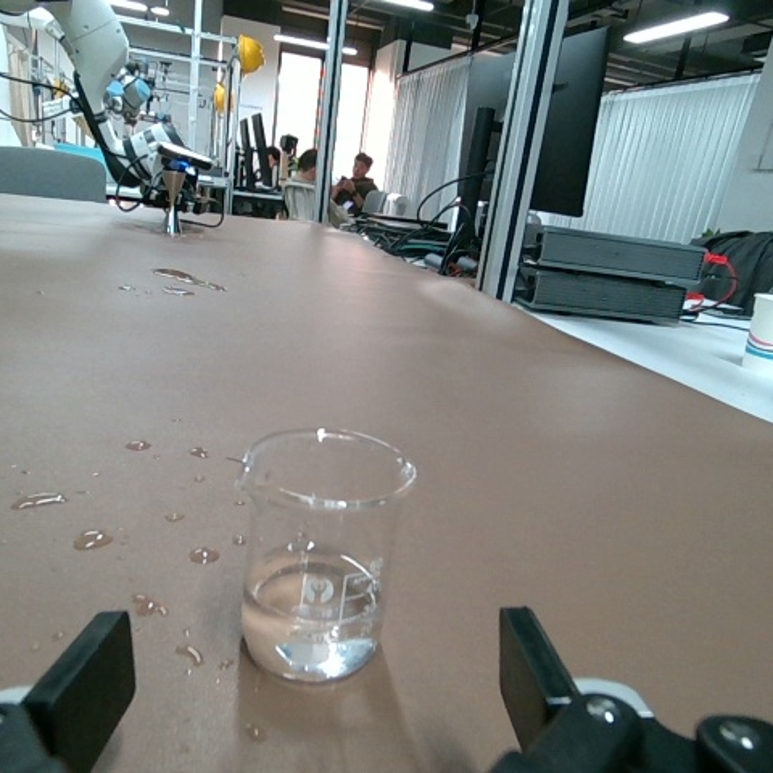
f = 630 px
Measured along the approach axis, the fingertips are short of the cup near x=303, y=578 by 0.013m.
